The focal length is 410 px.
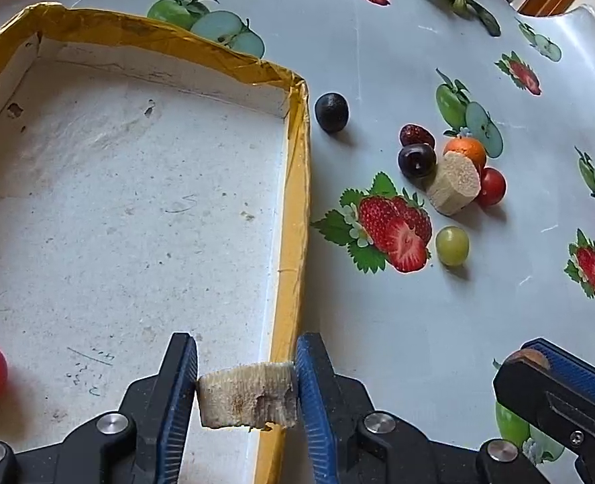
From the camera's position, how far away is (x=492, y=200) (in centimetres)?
31.0

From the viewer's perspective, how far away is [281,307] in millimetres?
187

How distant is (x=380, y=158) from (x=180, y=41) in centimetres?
16.1

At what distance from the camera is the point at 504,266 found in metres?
0.298

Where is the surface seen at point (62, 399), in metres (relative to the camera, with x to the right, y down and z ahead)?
(-0.101, 0.070, 0.151)

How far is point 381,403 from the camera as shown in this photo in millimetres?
211

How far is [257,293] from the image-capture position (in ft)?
0.686

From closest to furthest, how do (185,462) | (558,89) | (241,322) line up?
(185,462) < (241,322) < (558,89)

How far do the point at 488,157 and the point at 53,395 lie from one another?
1.248ft

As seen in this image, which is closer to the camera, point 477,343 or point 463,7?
point 477,343

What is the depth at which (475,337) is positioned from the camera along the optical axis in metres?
0.255

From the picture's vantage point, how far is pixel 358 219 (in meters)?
0.262

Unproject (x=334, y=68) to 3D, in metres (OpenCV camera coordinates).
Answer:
(0.032, -0.137, 0.309)

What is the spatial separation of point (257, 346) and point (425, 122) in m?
0.241

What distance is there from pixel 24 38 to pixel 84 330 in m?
0.177

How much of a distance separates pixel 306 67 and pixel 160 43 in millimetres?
118

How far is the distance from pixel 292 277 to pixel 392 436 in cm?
11.0

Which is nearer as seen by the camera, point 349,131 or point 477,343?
point 477,343

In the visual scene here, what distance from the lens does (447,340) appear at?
24.6 cm

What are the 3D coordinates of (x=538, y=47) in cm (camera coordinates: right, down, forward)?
(40.0, -30.5, 53.2)

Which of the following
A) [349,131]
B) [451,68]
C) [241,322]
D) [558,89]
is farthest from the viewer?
[558,89]

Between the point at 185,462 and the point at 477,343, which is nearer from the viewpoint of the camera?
the point at 185,462

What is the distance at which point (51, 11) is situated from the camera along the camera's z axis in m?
0.186
